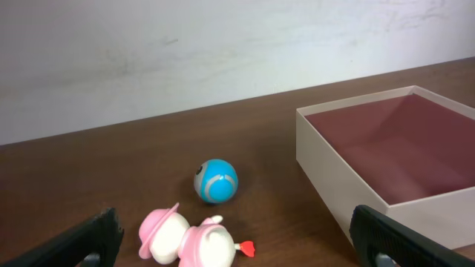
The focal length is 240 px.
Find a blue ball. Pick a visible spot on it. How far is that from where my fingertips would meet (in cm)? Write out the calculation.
Where the fingertips would meet: at (236, 219), depth ≈ 9.5 cm
Blue ball: at (217, 182), depth ≈ 30.3 cm
Forward = object depth - fingertip depth = 30.3 - 9.5 = 20.8 cm
Right of the fingertips ≈ -2.6 cm
Down from the fingertips ≈ 2.6 cm
Total distance = sqrt(forward^2 + right^2 + down^2) = sqrt(20.8^2 + (-2.6)^2 + 2.6^2) = 21.1 cm
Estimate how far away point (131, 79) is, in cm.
57.1
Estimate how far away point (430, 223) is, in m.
0.224
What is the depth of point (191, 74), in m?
0.587
